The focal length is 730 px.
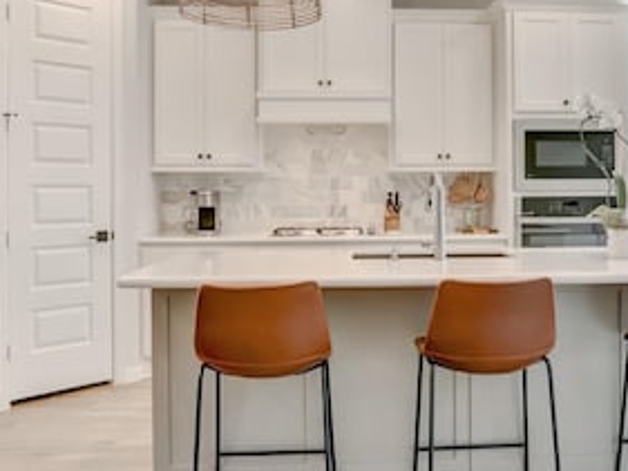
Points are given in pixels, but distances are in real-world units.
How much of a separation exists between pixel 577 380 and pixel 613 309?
0.31m

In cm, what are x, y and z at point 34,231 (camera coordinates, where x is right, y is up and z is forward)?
(-153, 4, 429)

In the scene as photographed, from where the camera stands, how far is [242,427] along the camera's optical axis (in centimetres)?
283

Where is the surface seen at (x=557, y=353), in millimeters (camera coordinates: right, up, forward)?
(952, -458, 2787)

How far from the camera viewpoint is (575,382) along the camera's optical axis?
9.18 feet

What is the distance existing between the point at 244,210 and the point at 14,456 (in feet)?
7.29

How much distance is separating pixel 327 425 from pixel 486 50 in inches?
125

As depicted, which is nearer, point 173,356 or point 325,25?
point 173,356

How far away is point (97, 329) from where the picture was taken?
15.0 ft

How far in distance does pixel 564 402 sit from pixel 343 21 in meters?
2.91

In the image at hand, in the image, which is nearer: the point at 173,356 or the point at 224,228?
the point at 173,356

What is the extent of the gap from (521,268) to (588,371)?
53 cm

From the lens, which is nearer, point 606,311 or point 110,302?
point 606,311

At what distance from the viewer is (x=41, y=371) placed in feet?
14.3

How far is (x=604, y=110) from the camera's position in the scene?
2.81 m

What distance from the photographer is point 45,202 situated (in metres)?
4.32

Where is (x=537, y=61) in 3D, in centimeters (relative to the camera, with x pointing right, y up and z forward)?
(147, 114, 458)

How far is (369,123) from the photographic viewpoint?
4909mm

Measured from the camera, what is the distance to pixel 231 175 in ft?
17.1

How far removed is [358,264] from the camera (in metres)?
2.81

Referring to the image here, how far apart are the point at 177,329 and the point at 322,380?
59 cm
